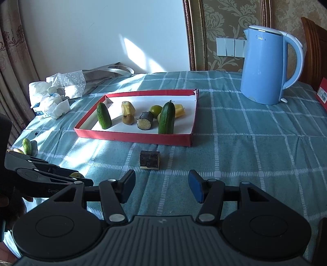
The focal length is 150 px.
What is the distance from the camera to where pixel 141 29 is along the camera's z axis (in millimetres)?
658

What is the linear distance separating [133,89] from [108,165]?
33.5 centimetres

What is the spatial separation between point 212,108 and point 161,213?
0.995 feet

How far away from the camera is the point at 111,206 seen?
65 millimetres

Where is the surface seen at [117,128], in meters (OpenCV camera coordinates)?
(-0.114, -0.019, 0.389)

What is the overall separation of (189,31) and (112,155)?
0.59 m

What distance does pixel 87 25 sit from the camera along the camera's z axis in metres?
0.66

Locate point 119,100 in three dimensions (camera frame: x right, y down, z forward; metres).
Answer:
(-0.142, -0.121, 0.497)

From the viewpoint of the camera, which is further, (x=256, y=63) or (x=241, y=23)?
(x=241, y=23)

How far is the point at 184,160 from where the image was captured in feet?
0.96

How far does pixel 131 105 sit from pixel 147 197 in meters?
0.25

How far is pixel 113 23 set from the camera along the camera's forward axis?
648 millimetres

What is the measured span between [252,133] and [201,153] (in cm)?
13.7

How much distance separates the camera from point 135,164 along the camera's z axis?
0.983 ft

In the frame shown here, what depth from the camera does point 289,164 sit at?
0.23 metres

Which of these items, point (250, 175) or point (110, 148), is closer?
point (250, 175)

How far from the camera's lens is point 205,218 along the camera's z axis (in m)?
0.06

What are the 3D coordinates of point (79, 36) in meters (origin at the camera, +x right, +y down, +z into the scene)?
(-0.519, -0.627, 0.713)

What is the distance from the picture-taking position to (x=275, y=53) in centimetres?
28.2

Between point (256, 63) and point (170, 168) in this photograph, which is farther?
point (256, 63)

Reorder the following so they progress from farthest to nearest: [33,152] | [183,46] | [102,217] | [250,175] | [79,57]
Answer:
[79,57] → [183,46] → [33,152] → [250,175] → [102,217]

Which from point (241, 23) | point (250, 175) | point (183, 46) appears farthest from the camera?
point (183, 46)

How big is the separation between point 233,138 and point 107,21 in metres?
0.86
